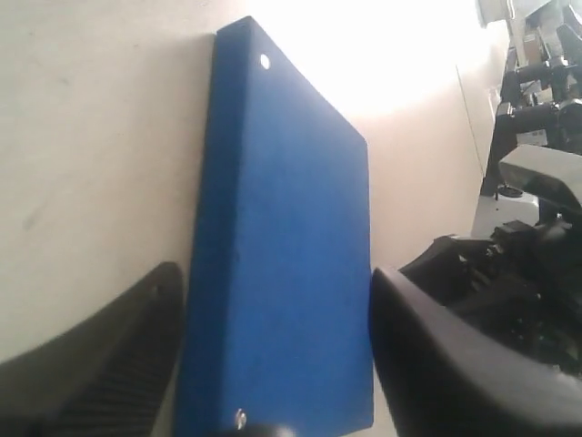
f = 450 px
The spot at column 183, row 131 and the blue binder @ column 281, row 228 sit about 2.4 in from each other.
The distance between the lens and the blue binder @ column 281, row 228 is 8.0 in.
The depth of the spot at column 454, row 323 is 3.5 in.
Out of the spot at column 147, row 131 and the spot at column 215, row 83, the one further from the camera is the spot at column 215, row 83.
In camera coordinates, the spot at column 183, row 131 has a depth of 7.5 in.
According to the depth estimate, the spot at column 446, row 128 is 23.8 in from the camera.
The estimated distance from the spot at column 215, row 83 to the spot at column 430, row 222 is 13.4 in.
